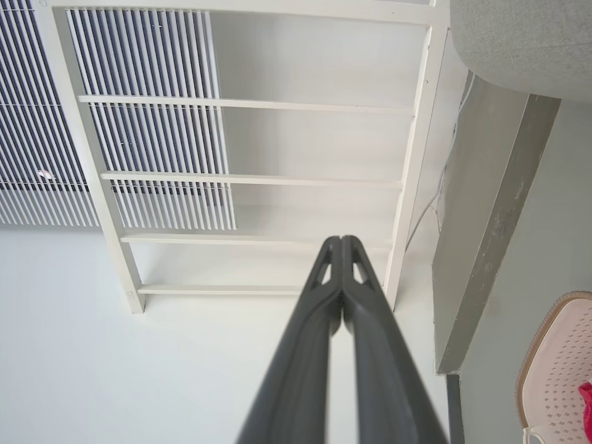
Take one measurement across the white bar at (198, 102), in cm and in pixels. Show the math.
True size: about 80.8 cm
Opposite edges: (78, 97), (413, 111)
Size in pixels = sqrt((413 - 78)^2 + (111 - 97)^2) = 335 px
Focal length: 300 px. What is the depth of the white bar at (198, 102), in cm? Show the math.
Depth = focal length * true size / size in pixels = 300 * 80.8 / 335 = 72.4 cm
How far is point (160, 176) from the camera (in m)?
0.796
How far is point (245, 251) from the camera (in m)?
1.046
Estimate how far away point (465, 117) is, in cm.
85.7
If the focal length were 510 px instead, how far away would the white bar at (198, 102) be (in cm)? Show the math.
Depth = focal length * true size / size in pixels = 510 * 80.8 / 335 = 123.0 cm
